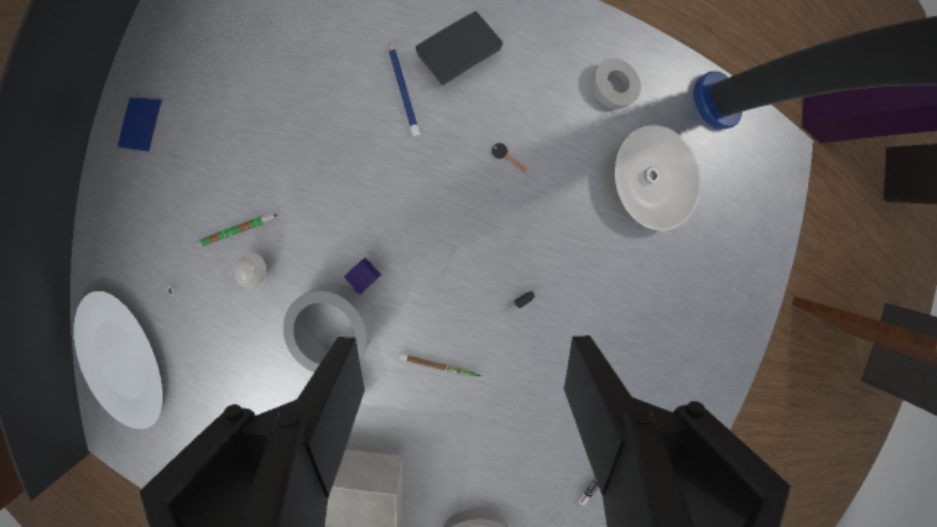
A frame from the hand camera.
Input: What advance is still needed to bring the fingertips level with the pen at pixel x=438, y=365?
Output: 0.29 metres
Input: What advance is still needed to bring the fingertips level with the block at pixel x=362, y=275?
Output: 0.29 metres
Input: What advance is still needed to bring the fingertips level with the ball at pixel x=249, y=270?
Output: 0.28 metres
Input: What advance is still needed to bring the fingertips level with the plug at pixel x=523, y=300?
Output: 0.31 metres
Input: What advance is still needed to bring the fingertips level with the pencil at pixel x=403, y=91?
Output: 0.36 metres
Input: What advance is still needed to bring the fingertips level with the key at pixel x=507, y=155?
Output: 0.36 metres
